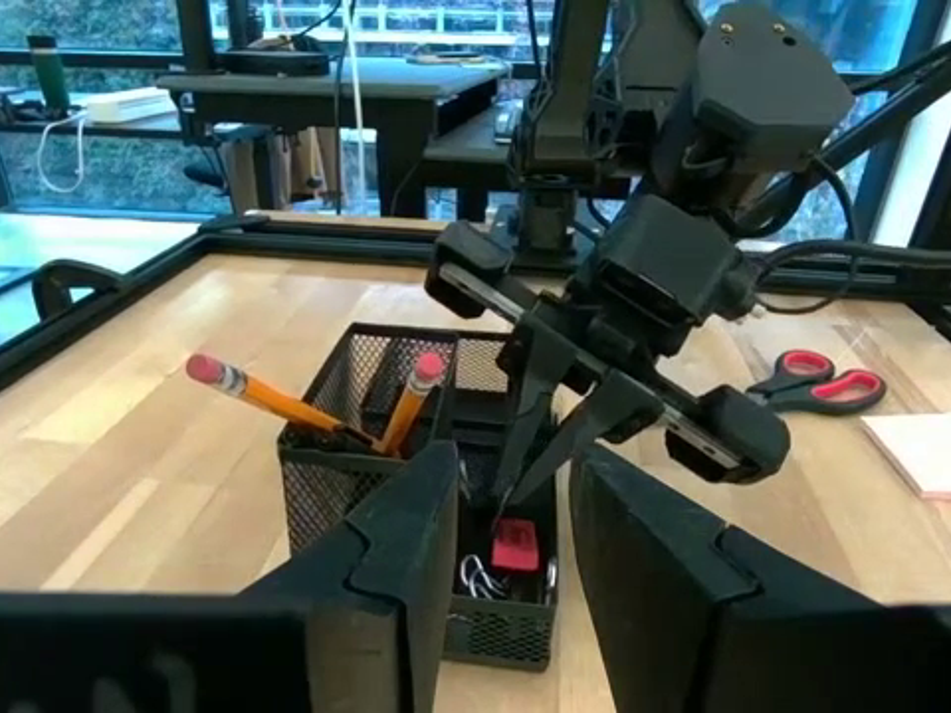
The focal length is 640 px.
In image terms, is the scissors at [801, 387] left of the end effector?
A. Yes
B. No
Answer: B
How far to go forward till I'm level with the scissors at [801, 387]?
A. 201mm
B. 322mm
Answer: B
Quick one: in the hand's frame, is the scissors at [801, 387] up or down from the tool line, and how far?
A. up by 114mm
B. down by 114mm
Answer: B
